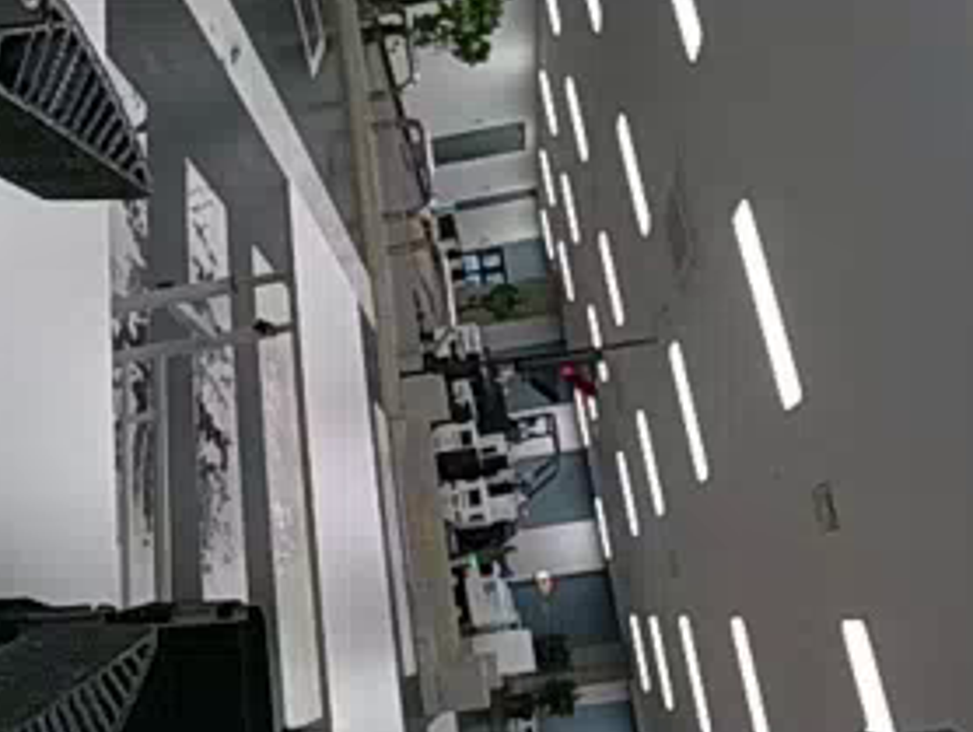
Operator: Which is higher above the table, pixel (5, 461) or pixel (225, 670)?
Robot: pixel (225, 670)
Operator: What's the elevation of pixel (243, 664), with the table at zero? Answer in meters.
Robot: 0.138
